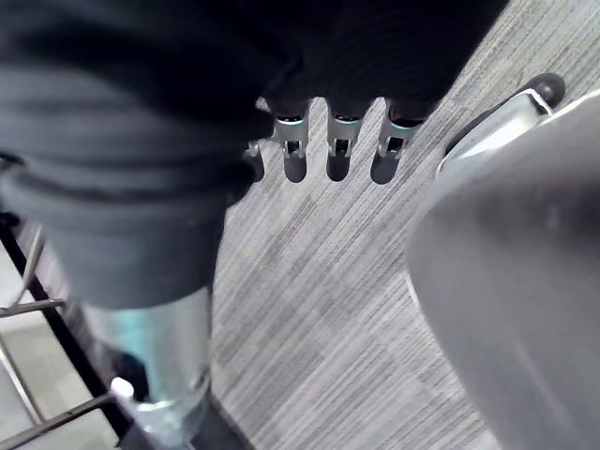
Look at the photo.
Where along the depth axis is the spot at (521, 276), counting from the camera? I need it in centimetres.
Roughly 14.5 centimetres.
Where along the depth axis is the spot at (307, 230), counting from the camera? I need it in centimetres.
Roughly 65.4 centimetres.
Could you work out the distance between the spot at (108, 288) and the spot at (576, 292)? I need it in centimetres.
Roughly 17.8 centimetres.
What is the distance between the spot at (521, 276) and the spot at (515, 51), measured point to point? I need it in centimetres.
Roughly 53.8 centimetres.
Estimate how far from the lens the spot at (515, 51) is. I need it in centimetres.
Roughly 47.4 centimetres.
